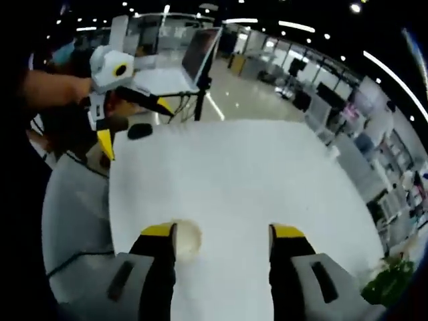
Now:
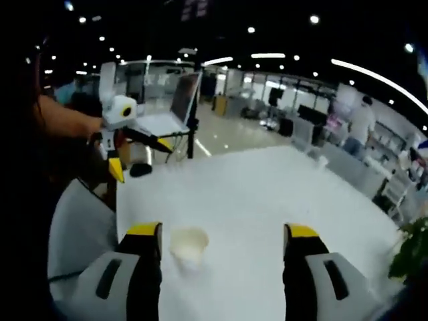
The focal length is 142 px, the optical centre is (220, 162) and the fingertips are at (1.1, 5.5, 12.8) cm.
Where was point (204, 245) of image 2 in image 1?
[199, 235]
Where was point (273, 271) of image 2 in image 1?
[263, 268]
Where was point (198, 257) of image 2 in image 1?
[193, 249]
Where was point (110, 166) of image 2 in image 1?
[98, 139]
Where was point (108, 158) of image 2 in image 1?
[96, 130]
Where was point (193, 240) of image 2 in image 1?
[186, 232]
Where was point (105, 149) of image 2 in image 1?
[94, 118]
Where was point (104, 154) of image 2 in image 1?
[92, 124]
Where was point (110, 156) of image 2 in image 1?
[99, 128]
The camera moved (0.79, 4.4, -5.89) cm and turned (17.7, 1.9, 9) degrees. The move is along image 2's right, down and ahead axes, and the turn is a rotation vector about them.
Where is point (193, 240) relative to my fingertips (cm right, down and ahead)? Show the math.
In image 1: (186, 232)
Lens distortion: significant, but it mostly cancels in the depth
Corrected for the turn = (186, 232) rotated by (-17.7, -1.9, -9) degrees = (190, 306)
Disparity in y = 306 − 240 = 66 px
Pixels from centre = 306 − 162 = 144 px
Depth = (focal length × move down − pixels from centre × move ahead) ÷ disparity = (142 × 4.4 − 144 × (-5.89)) ÷ 66 = (624.8 − (-848.16)) ÷ 66 = 1472.96 ÷ 66 = 22.3 cm
Right of the camera ≈ -4.9 cm
Down from the camera ≈ 13.9 cm
From the fingertips = (right, down, depth) − fingertips = (-4.9, 13.9, 22.3) − (1.1, 5.5, 12.8) = (-6.0, 8.4, 9.5) cm
Would the fingertips close on that exact spot? no
